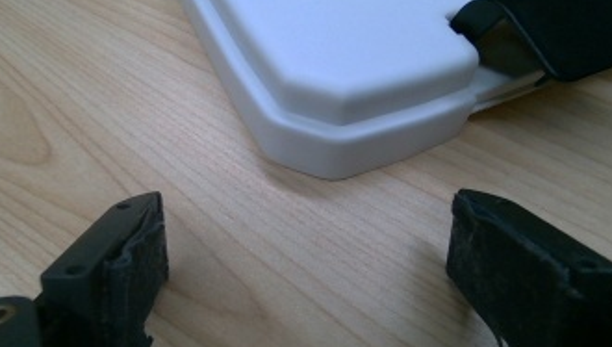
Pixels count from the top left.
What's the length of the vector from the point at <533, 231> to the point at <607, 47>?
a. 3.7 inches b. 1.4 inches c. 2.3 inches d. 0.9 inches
c
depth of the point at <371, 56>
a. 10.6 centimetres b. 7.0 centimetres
a
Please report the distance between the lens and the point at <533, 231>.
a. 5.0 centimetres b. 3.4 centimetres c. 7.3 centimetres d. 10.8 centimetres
c
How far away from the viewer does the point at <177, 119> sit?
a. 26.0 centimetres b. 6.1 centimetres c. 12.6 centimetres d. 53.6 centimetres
c
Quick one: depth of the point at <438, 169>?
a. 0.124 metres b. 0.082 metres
a
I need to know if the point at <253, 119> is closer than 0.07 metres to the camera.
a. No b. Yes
a
